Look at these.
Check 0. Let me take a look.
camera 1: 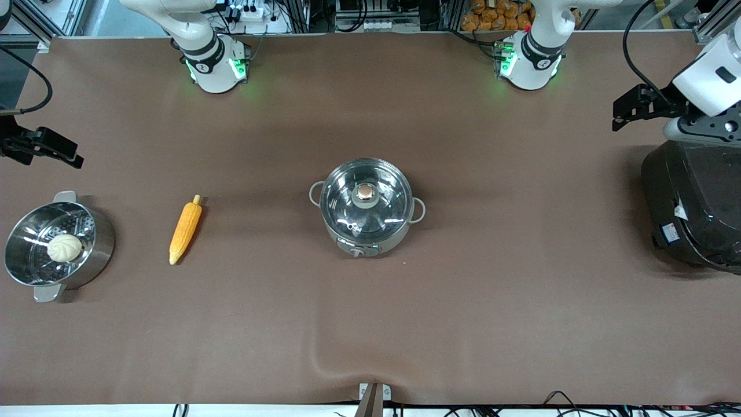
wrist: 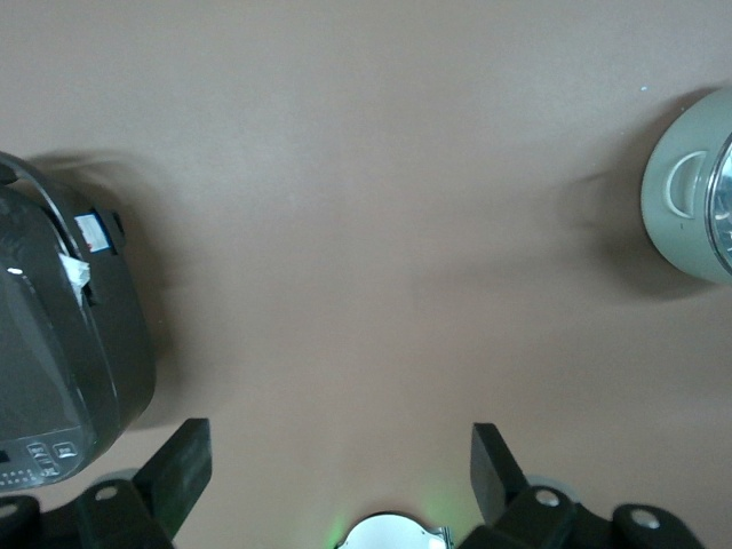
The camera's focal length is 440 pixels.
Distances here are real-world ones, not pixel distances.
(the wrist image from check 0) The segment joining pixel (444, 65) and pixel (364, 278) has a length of 29 cm.
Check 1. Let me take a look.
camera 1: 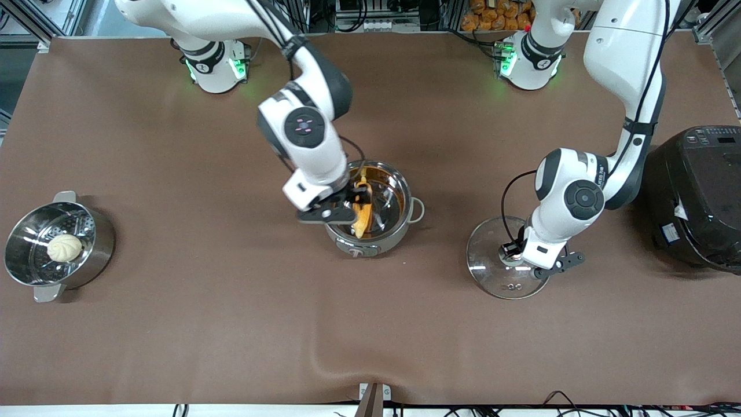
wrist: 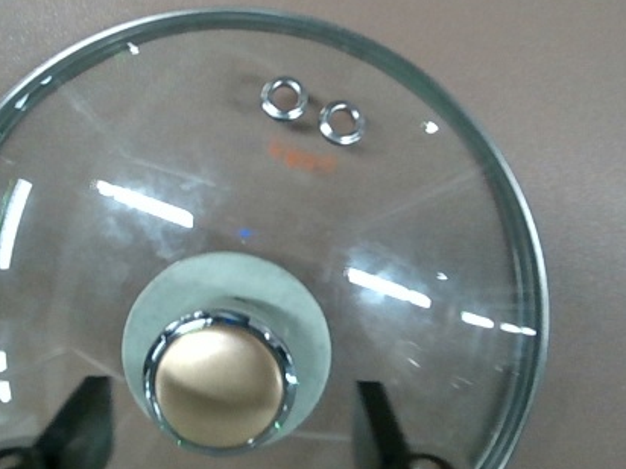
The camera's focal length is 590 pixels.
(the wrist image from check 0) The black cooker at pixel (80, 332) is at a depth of 48 cm.
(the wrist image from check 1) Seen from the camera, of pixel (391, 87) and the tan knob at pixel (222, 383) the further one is pixel (391, 87).
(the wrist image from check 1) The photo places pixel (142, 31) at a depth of 21 cm.
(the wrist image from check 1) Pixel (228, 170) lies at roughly 22 cm from the camera.
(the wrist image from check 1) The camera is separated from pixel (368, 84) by 22 cm.
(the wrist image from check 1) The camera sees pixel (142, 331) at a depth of 19 cm.
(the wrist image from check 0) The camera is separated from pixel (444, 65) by 56 cm.
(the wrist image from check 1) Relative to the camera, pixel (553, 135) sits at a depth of 23 cm.
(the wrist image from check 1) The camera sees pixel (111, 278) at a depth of 22 cm.
